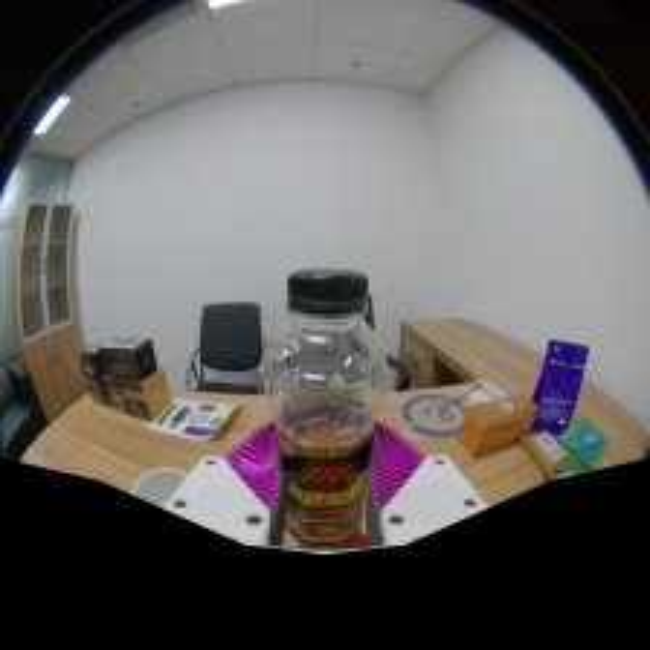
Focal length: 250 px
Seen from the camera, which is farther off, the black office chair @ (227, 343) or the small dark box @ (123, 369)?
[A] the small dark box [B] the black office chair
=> [B]
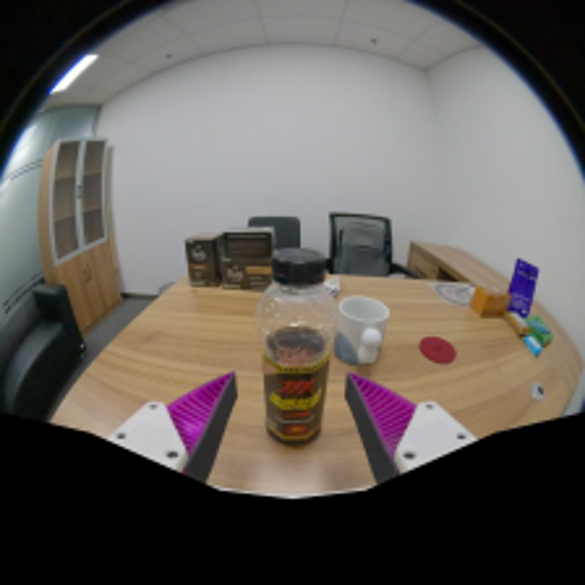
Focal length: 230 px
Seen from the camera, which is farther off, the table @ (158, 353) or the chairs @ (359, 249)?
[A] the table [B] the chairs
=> [B]
